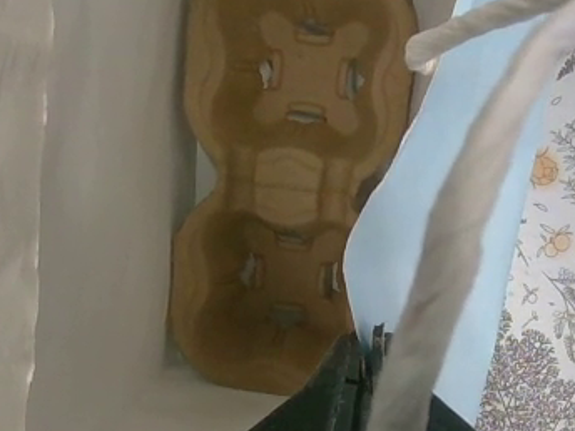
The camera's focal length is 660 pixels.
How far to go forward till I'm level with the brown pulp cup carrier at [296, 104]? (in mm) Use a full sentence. The brown pulp cup carrier at [296, 104] lies ahead of the gripper tips, along the gripper axis, by 200 mm.
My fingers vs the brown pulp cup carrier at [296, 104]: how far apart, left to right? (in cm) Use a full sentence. The lateral offset of the brown pulp cup carrier at [296, 104] from the gripper fingertips is 3.9 cm left.
